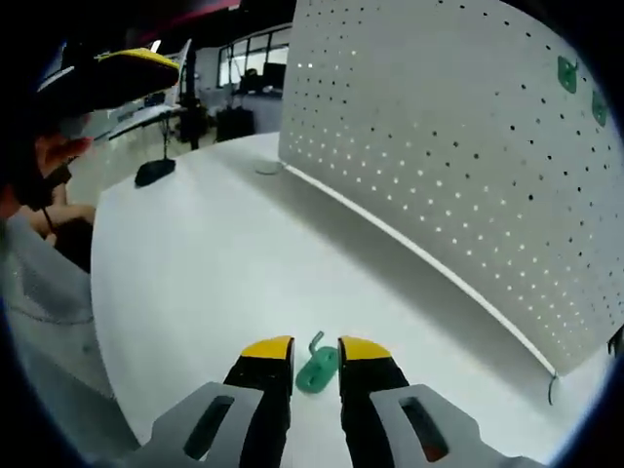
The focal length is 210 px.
The distance from the camera to the white table near (195, 282) comes out to 18 cm.
The distance from the camera to pixel (290, 81) comes out to 27 cm.
The distance from the camera to the pegboard near (469, 146) comes out to 15 cm.
The distance from the camera to pixel (301, 389) comes out to 13 cm.
The distance from the camera to pixel (372, 292) comes out to 21 cm.
The distance from the camera to pixel (194, 350) comes out to 14 cm.
In this image, the depth of pixel (177, 344) is roughly 13 cm.
Pixel (360, 301) has a depth from the camera of 20 cm.
